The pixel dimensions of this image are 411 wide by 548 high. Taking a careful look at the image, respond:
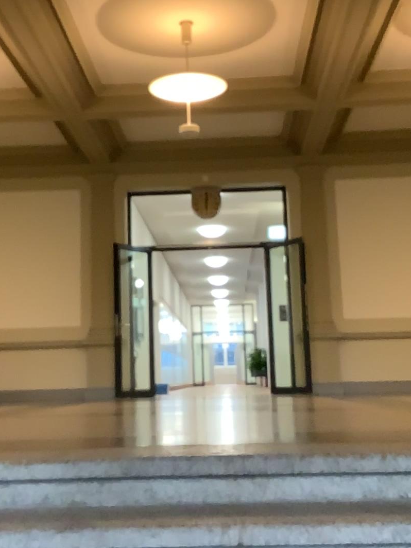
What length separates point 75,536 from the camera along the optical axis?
2.47 meters

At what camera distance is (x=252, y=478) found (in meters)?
2.66

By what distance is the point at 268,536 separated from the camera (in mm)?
2404

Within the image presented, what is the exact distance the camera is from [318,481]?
8.62ft

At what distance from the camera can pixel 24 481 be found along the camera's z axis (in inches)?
106

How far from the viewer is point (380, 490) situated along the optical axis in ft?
8.57

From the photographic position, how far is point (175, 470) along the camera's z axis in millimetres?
2712
